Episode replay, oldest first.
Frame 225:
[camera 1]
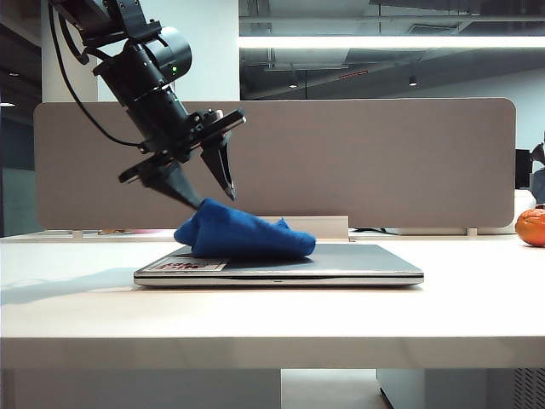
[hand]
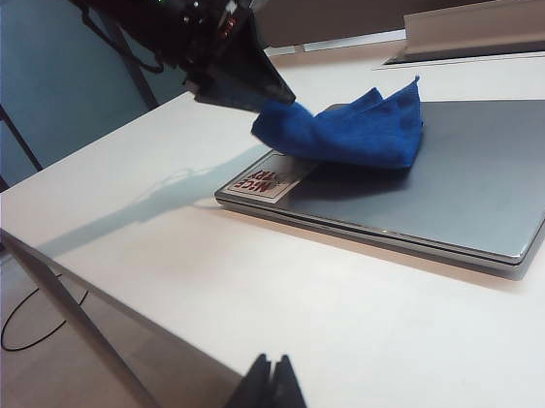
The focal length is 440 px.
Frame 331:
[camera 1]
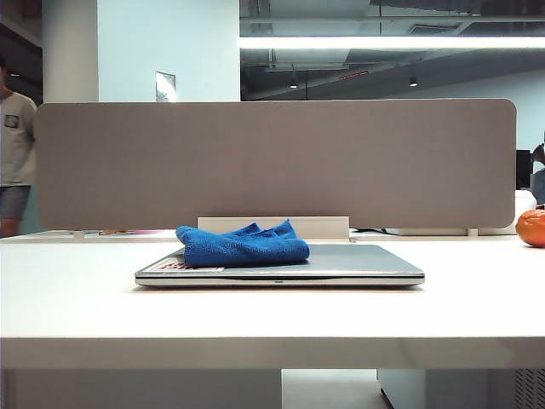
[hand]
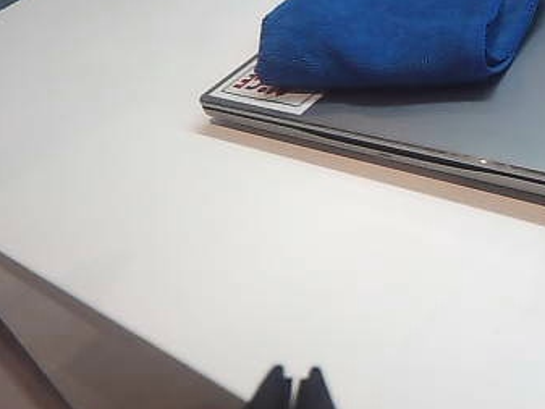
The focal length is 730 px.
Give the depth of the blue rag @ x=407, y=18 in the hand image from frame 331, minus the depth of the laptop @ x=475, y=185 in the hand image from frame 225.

99 mm.

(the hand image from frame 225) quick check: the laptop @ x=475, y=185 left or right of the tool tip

Right.

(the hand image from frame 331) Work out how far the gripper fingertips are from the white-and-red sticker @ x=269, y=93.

370 mm.

